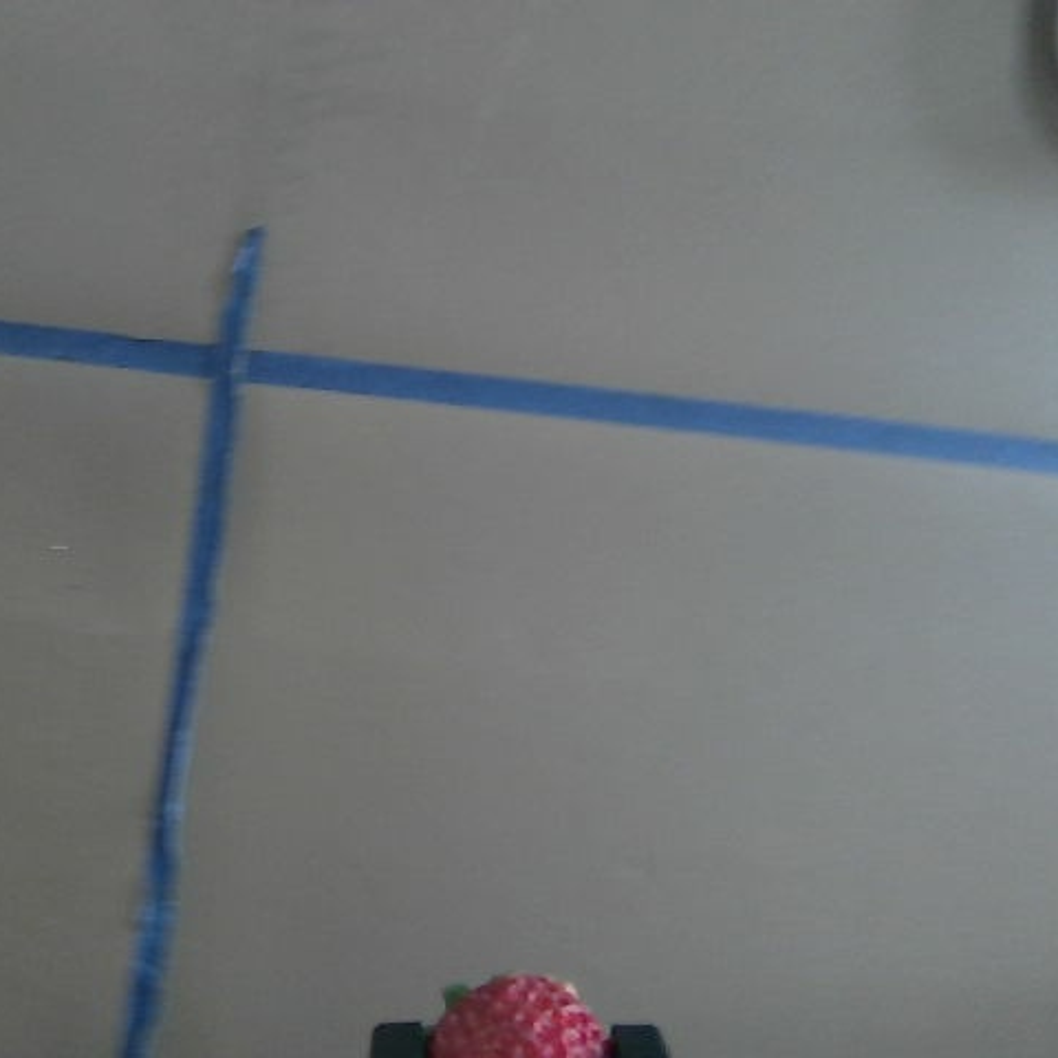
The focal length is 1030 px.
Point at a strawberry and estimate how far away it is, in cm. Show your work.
Position in the image: (525, 1015)
Edge pixels: (444, 1016), (591, 1016)
Size in pixels = 591 - 444 = 147 px
True size ≈ 2.1 cm
Depth = focal length · true size / size in pixels = 1030 · 2.1 / 147 = 14.7 cm
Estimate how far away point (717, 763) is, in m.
0.305
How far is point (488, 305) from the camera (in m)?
0.301
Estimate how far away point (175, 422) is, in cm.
29.9
